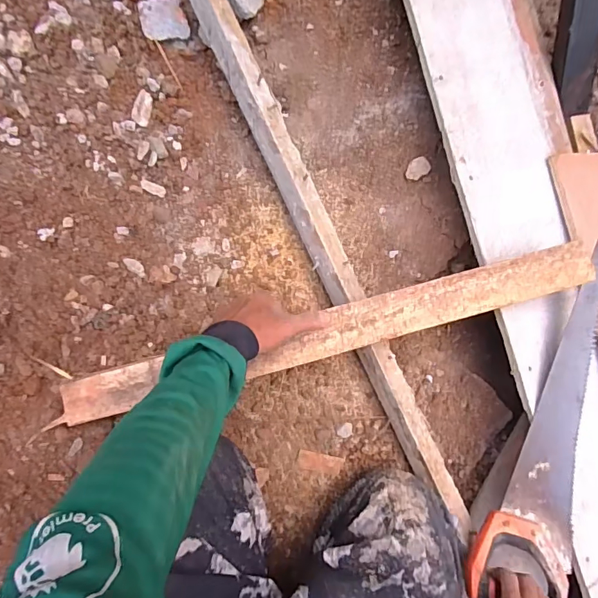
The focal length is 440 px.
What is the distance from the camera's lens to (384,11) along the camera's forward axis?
706mm

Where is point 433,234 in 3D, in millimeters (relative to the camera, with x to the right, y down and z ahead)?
(204, -94, 669)

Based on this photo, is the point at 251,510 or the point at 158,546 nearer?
the point at 158,546

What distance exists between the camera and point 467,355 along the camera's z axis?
69.6cm

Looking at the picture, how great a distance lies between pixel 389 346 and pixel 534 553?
13.14 inches

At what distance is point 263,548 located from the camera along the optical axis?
0.477 meters

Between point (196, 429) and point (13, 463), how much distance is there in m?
0.294

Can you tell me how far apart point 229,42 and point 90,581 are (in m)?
0.636

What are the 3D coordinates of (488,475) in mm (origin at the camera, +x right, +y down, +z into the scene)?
(300, 280, 665)

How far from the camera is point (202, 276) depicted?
2.158 feet

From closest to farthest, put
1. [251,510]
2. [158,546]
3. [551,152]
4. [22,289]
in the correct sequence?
[158,546]
[251,510]
[22,289]
[551,152]

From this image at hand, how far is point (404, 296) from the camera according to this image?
0.555 metres

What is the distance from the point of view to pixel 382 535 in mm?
503

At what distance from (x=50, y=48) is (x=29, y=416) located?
1.681 ft

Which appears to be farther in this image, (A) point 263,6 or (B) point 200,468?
(A) point 263,6

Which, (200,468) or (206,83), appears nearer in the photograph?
(200,468)

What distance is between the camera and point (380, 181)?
68.2 centimetres

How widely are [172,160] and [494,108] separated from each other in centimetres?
47.3

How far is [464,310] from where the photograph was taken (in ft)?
1.812

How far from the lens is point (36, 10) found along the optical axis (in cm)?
67.8

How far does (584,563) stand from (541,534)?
7.6 cm

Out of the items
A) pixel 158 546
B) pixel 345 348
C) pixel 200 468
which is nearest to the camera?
pixel 158 546

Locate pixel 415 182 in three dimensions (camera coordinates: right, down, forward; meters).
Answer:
(0.176, -0.172, 0.677)
